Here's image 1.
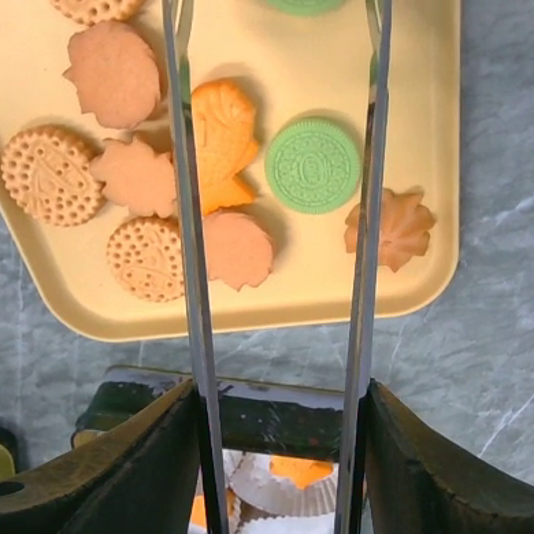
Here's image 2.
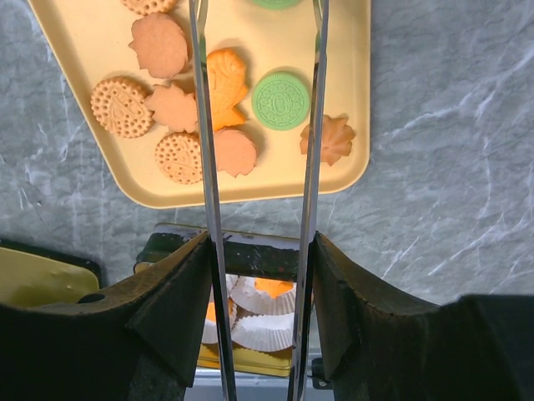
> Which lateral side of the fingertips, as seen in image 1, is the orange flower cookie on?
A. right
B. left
B
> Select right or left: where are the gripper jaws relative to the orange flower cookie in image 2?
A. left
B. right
B
